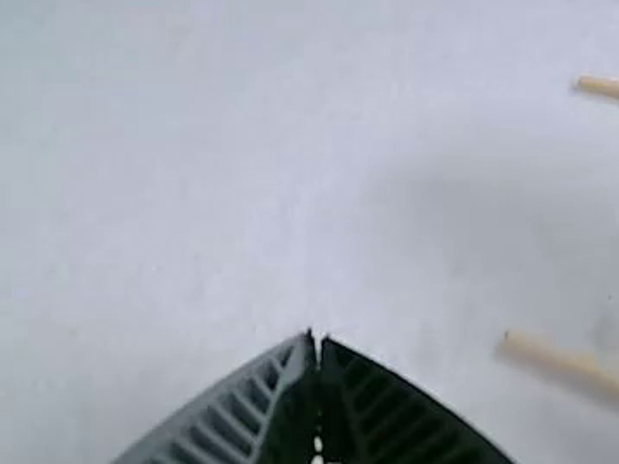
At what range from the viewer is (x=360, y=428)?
0.360ft

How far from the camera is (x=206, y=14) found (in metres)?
0.380

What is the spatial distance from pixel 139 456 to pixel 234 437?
0.041ft

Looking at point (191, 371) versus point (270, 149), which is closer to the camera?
point (191, 371)

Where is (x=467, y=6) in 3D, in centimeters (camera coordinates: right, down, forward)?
(7.1, -10.1, 34.3)

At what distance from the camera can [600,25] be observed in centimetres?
31.6

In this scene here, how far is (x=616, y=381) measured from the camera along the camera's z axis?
0.222 metres

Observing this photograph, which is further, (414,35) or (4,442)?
(414,35)

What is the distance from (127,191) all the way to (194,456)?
0.745 feet

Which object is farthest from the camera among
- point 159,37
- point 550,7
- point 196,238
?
point 159,37

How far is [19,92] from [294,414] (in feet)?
0.991

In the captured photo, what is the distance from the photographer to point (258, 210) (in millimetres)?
294

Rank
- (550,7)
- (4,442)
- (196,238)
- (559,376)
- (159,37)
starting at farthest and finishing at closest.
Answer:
(159,37) > (550,7) > (196,238) > (4,442) > (559,376)

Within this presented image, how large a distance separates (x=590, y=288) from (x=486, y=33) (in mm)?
134

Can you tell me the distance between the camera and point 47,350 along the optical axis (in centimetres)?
27.5

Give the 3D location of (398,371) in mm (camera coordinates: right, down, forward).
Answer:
(27, 43, 240)

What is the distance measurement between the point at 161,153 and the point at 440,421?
0.781ft

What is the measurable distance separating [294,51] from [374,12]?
41mm

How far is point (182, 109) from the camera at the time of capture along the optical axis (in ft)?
1.115

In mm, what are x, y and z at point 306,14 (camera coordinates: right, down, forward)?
(-1, -101, 363)

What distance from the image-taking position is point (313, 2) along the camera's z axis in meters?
0.368

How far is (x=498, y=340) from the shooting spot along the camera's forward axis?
0.238m

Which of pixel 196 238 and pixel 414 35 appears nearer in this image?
pixel 196 238
